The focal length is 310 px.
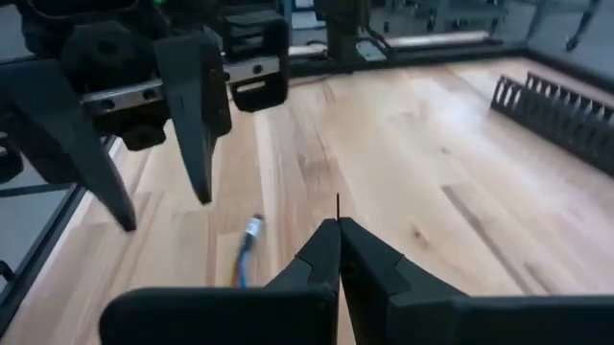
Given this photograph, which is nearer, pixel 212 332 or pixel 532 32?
pixel 212 332

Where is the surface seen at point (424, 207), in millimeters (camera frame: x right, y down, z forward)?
(111, 33, 295)

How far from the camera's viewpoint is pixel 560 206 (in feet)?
0.95

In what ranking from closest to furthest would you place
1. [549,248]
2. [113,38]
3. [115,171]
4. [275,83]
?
[115,171] → [113,38] → [275,83] → [549,248]

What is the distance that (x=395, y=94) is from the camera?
49.6 centimetres

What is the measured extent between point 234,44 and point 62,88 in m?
0.09

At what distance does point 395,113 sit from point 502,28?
3694mm

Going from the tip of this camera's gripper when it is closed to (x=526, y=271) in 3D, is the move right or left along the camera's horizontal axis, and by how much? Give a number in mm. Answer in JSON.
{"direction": "right", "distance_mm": 157}

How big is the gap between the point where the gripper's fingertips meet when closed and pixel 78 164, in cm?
9.7

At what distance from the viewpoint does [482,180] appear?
32.4cm

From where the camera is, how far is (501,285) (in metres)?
0.23

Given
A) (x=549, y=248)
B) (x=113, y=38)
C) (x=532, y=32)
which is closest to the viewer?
(x=113, y=38)

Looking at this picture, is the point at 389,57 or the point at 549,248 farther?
the point at 389,57

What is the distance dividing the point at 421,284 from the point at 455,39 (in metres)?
0.75

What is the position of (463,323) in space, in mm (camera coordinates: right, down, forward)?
(18, 17, 36)

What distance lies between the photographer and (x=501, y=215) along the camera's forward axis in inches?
11.18

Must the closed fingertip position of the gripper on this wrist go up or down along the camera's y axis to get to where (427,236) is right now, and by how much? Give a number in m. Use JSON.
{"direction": "down", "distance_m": 0.036}

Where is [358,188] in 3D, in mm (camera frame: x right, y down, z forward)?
(52, 16, 320)

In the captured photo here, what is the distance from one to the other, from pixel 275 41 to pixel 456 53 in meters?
0.55

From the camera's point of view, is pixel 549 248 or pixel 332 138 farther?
pixel 332 138

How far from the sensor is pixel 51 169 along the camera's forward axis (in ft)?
0.47

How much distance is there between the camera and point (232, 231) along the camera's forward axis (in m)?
0.28

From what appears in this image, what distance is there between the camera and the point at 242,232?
27.8 centimetres

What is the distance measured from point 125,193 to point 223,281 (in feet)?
0.48

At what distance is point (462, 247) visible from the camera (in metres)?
0.26

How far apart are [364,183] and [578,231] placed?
189 mm

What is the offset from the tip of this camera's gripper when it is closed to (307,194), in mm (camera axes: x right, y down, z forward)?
(-11, 3, 207)
